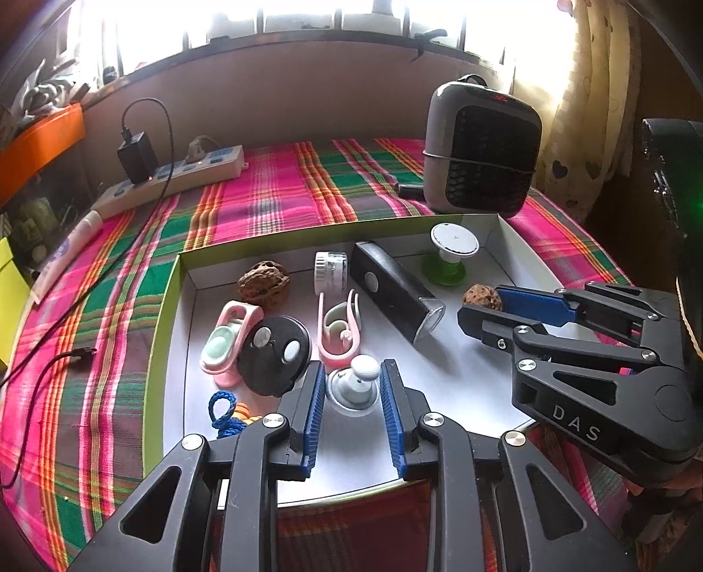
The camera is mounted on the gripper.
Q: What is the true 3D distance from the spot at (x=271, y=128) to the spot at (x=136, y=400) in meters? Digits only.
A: 0.466
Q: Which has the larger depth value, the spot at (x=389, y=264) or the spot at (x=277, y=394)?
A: spot at (x=389, y=264)
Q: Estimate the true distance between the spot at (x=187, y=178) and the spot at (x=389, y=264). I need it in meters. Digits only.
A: 0.298
